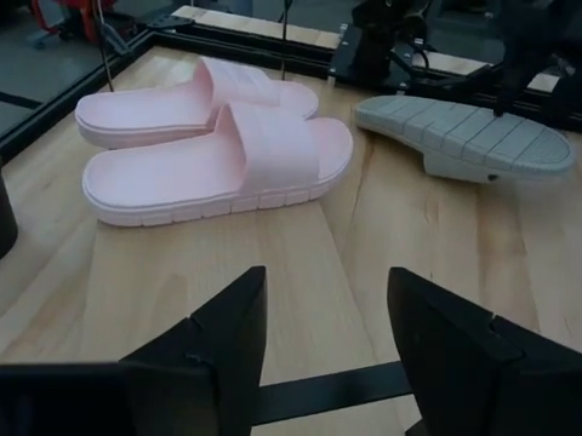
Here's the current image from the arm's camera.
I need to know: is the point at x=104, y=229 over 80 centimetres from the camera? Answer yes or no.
No

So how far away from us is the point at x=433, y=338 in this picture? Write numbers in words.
Eight centimetres

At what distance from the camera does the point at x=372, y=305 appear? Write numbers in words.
Thirty-six centimetres

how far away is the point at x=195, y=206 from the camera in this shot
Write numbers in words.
Thirty-four centimetres

